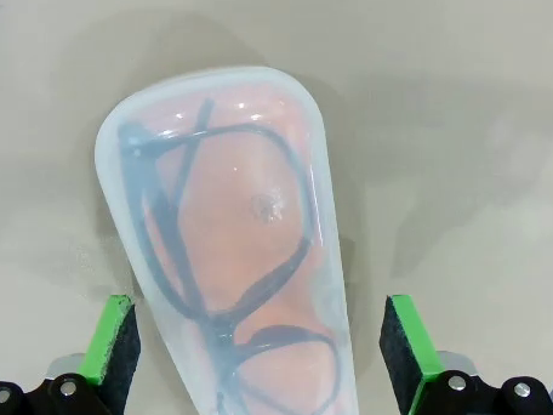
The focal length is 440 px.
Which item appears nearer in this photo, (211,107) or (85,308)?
(211,107)

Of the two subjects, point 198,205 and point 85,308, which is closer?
point 198,205

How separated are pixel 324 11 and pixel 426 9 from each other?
33 millimetres

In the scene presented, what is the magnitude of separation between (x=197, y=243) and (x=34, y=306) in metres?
0.085

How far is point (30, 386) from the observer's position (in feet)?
0.572

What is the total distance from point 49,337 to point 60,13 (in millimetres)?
127

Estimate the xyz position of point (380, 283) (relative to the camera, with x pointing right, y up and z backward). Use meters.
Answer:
(0.040, -0.030, -0.166)

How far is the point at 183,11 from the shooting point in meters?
0.116

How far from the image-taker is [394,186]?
0.486 ft

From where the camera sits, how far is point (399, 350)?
119 millimetres

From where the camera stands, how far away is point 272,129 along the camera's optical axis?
12.3 cm

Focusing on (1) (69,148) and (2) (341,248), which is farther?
(2) (341,248)

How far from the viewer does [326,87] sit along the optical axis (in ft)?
0.428

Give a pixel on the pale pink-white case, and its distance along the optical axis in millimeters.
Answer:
(223,249), 126 millimeters

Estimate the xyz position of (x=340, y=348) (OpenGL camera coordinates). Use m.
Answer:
(0.023, -0.052, -0.155)

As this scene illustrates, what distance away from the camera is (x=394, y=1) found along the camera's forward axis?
12.0 centimetres

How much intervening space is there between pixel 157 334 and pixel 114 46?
109 millimetres

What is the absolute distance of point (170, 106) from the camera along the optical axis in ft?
0.386
